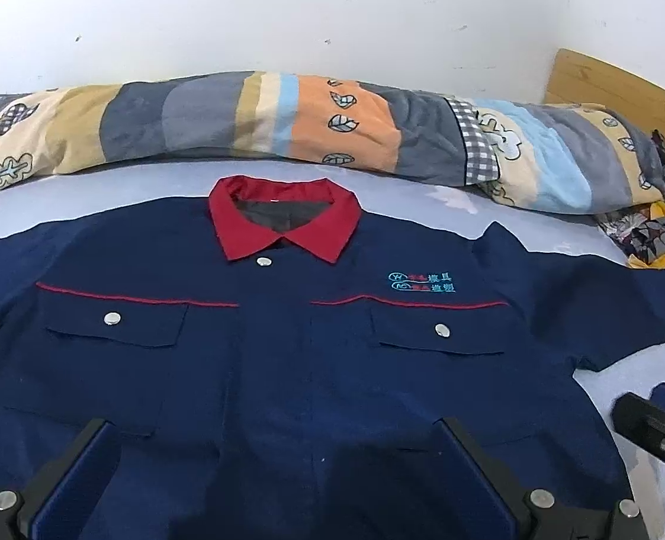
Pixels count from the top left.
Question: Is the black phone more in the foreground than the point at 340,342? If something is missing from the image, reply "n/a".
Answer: n/a

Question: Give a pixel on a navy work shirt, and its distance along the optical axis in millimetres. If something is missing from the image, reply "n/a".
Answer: 268,402, 218 mm

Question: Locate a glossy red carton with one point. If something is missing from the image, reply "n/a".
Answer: n/a

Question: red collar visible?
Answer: yes

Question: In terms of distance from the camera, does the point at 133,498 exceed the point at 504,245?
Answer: no

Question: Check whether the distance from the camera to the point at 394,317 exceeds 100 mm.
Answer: yes

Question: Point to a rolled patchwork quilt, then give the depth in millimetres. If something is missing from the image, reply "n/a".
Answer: 233,121, 493 mm

